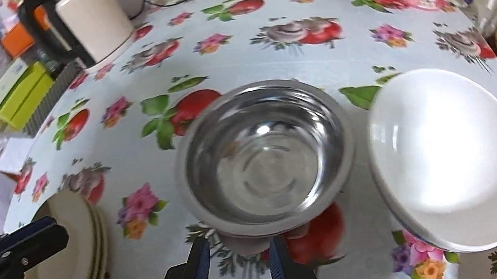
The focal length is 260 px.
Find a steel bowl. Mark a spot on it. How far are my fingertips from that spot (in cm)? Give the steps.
Where the fingertips would meet: pixel (238, 248), depth ≈ 12.9 cm
Steel bowl: pixel (266, 158), depth ≈ 21.4 cm
Ahead = object depth - fingertip depth = 21.4 - 12.9 = 8.5 cm
Right of the fingertips ≈ 2.4 cm
Down from the fingertips ≈ -5.3 cm
Straight-line distance = √(ahead² + right² + down²) = √(8.5² + 2.4² + (-5.3)²) = 10.3 cm
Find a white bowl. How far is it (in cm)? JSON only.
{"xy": [449, 162], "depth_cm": 11.9}
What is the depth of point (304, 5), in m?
0.322
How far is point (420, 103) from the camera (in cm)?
12.4
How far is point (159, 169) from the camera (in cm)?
25.0
